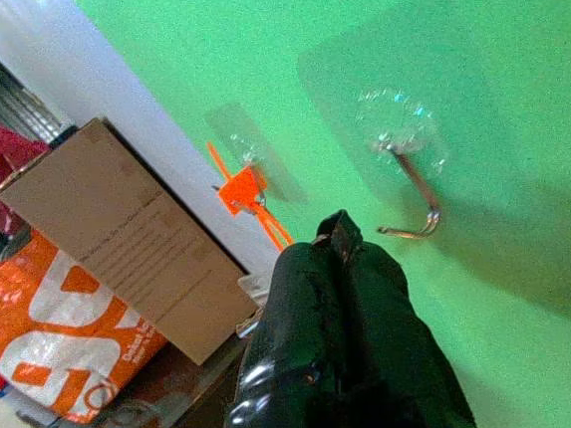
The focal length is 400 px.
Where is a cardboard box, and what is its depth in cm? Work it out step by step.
Pixel: (87, 194)
Edges: (44, 154), (228, 337)
Apparent span = √((228 − 44)² + (337 − 154)²) = 260 px
True span ≈ 38.2 cm
Distance = focal length × true span / apparent span = 400 × 38.2 / 260 = 58.8 cm
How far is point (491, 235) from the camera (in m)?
0.097
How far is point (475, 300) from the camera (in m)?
0.124
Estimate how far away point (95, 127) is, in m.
0.541
